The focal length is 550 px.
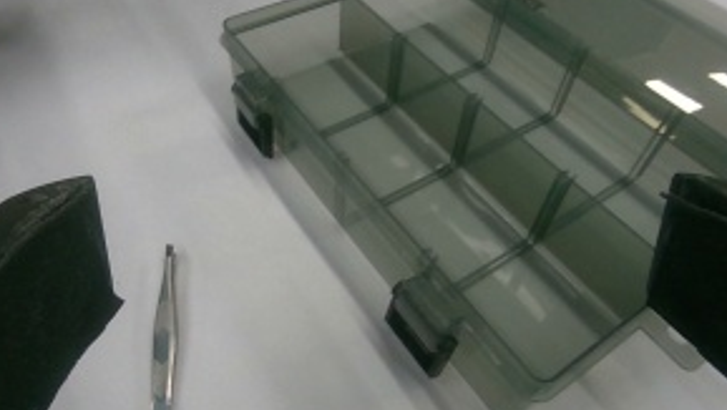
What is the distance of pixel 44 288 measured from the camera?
2.71 inches

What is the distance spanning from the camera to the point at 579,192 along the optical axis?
0.195m

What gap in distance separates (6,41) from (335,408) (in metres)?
0.273

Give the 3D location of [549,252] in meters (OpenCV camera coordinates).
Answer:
(0.073, 0.019, 0.219)

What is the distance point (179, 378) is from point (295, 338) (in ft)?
0.135

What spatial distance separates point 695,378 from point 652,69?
17.5 centimetres

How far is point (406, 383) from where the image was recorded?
0.608ft

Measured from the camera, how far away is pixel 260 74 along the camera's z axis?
0.224m

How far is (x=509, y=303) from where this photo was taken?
206mm

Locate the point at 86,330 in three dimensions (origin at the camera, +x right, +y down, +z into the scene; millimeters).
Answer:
(-41, 19, 79)

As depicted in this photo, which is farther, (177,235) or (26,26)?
(26,26)

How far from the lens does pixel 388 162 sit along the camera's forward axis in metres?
0.248

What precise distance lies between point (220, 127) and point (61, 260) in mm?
193

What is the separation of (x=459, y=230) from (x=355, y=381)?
0.251 feet

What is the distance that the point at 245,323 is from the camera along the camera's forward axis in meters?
0.196

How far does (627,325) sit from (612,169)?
0.105 meters

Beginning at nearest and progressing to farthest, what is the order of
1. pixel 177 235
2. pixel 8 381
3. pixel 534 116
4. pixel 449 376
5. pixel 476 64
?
pixel 8 381 < pixel 449 376 < pixel 177 235 < pixel 534 116 < pixel 476 64

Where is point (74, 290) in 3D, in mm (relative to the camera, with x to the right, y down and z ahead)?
(-41, 12, 76)

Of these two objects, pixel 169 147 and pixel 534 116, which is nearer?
pixel 169 147

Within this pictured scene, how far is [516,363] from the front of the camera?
5.94 inches

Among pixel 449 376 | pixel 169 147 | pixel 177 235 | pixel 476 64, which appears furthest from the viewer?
pixel 476 64

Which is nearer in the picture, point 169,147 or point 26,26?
point 169,147

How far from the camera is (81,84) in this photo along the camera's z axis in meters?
0.273
